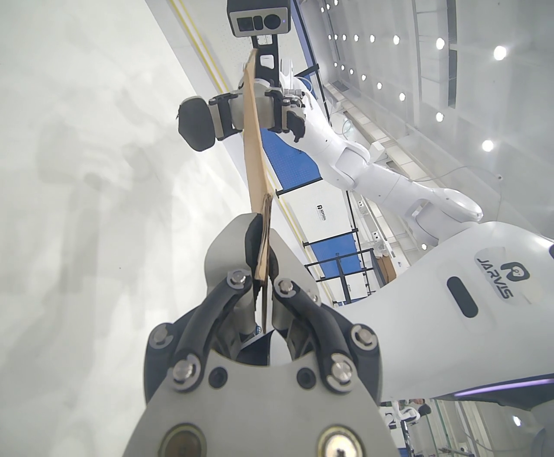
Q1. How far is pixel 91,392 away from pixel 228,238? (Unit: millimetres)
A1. 200 mm.

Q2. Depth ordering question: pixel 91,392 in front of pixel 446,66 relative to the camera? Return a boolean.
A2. True

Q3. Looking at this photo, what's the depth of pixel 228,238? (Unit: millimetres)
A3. 114 mm.

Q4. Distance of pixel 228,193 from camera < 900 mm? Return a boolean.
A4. True

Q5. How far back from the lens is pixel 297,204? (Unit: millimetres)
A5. 3682 mm.

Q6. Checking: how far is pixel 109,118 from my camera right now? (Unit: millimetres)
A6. 269 mm.

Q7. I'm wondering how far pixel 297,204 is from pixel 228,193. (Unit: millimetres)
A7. 3195 mm.

